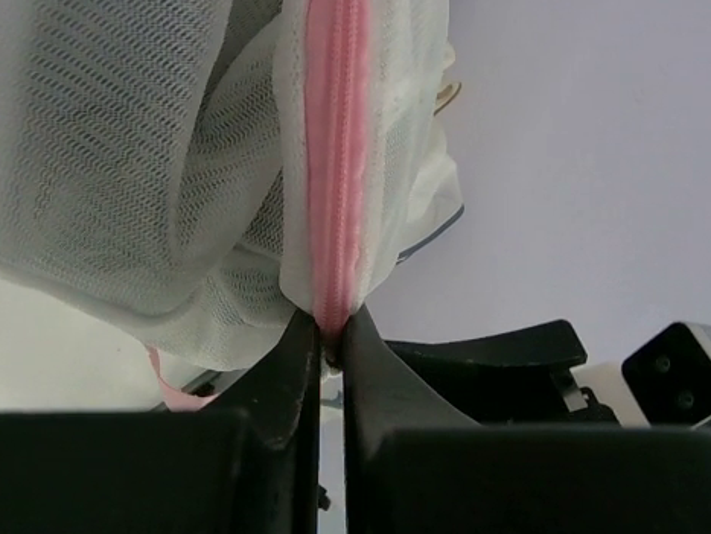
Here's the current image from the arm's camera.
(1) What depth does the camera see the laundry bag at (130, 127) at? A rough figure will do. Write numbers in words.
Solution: eleven centimetres
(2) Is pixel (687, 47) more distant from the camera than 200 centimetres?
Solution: no
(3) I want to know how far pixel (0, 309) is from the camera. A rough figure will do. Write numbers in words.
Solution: twenty centimetres
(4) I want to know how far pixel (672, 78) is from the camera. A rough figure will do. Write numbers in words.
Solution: seventy-four centimetres
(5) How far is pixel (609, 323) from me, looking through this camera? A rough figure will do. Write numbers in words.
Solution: seventy-seven centimetres
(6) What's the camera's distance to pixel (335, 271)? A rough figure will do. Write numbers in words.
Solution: twelve centimetres
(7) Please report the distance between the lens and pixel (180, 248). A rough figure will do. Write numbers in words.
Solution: fourteen centimetres
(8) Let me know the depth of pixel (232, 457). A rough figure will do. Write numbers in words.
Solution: four centimetres
